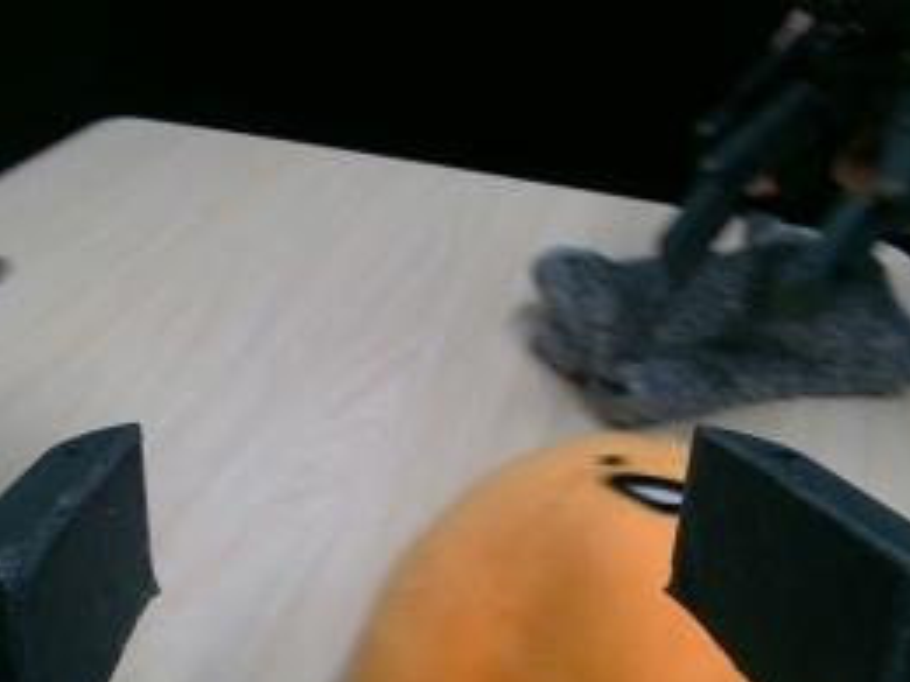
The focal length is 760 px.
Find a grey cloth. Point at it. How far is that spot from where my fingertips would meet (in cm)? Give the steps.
Where the fingertips would meet: at (411, 470), depth ≈ 11.4 cm
Grey cloth: at (677, 351), depth ≈ 34.4 cm
Forward = object depth − fingertip depth = 34.4 − 11.4 = 23.0 cm
Right of the fingertips ≈ 14.0 cm
Down from the fingertips ≈ -3.9 cm
Distance = √(forward² + right² + down²) = √(23.0² + 14.0² + (-3.9)²) = 27.2 cm
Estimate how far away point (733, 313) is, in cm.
34.3
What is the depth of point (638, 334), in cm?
33.4
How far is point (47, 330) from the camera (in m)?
0.413
